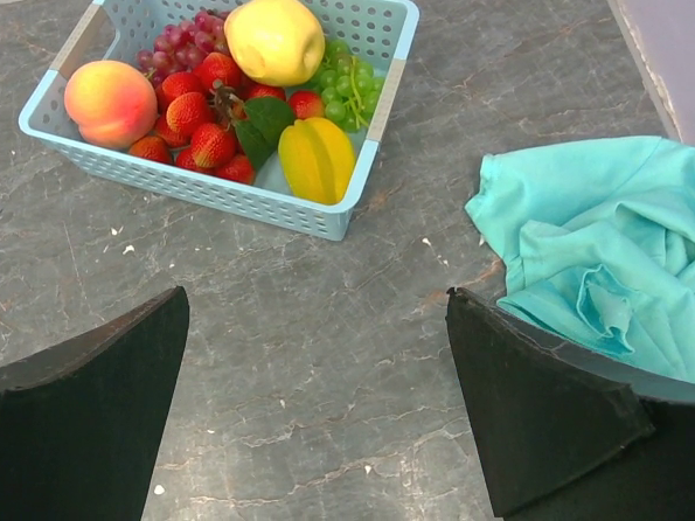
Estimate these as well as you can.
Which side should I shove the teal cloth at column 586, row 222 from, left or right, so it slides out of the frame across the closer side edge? left
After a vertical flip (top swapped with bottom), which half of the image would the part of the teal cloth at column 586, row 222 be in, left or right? right
